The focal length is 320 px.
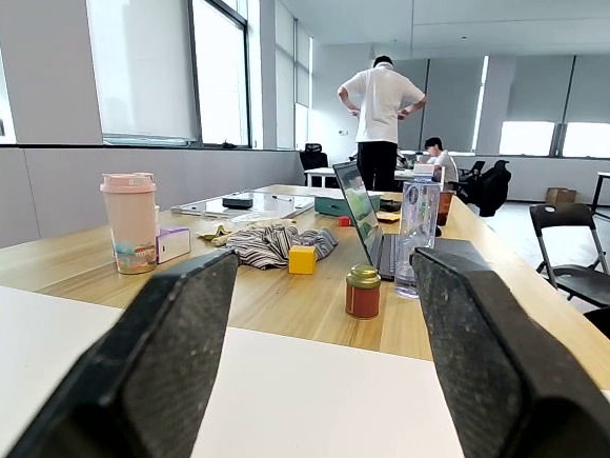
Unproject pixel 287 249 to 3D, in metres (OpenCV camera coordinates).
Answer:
(-0.037, 0.043, 0.687)

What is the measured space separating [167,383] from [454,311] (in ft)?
0.204

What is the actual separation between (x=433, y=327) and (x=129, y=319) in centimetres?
7.2

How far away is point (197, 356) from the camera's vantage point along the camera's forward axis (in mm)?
73

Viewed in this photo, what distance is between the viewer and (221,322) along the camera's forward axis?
88 mm

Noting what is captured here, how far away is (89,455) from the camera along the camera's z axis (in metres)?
0.051

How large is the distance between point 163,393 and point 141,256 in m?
0.632

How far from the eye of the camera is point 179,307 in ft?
0.216

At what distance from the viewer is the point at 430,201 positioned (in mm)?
520

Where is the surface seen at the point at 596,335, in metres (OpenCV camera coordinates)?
(0.408, 0.148, 0.418)

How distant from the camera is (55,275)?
60.3cm

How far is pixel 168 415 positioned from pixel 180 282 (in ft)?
0.086

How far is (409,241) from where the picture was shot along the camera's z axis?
53.1 cm

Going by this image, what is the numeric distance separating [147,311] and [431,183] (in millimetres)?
525

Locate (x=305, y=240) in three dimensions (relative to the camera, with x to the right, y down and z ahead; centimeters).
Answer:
(0.2, 2.7, 74.7)

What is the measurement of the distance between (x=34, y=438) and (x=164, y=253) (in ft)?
2.204

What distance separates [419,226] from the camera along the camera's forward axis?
1.719ft

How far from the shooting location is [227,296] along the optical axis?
0.094 m
